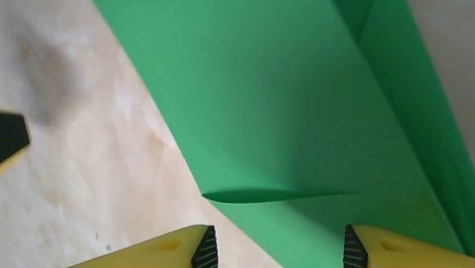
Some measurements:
<question>Is the green sheet at <261, 106> less than 0.01 metres from where the fingers end? (yes/no)</question>
<answer>No</answer>
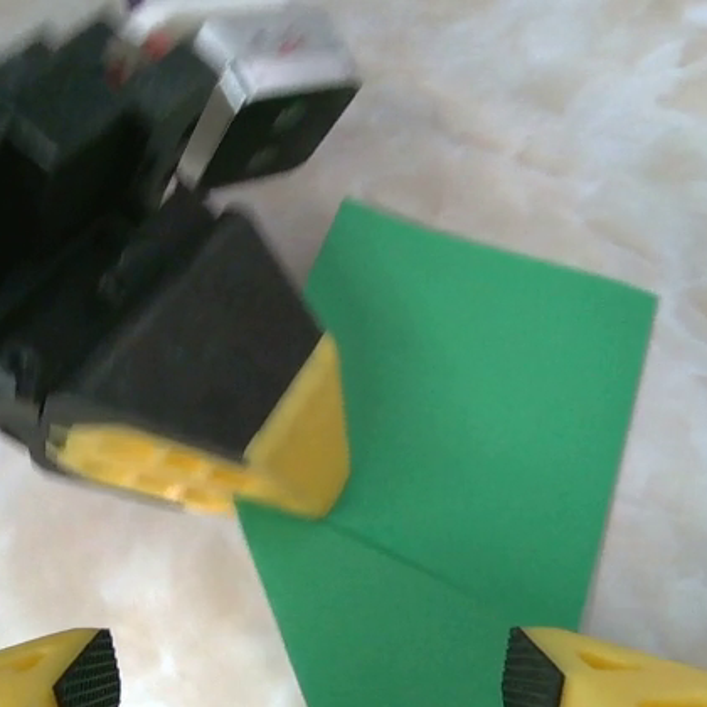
<question>Is the green sheet at <494, 362> less than 0.2 metres from where the fingers end? (yes/no)</question>
<answer>Yes</answer>
